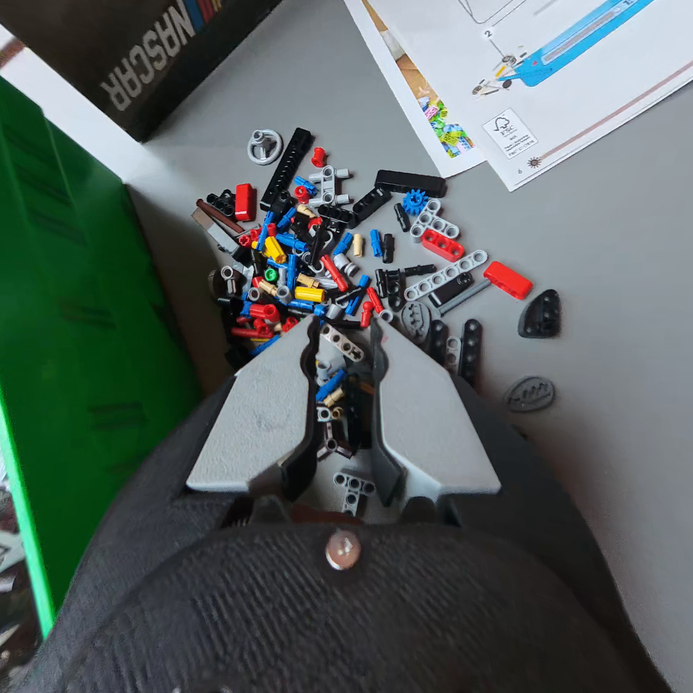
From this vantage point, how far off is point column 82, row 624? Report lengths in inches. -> Roughly 1.8 inches from the viewpoint.
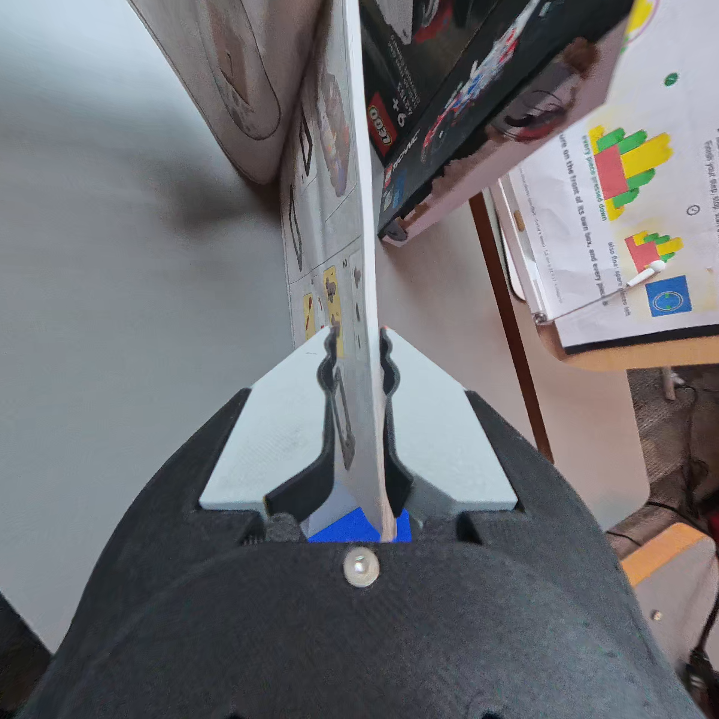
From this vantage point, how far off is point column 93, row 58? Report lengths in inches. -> Roughly 9.7 inches from the viewpoint.
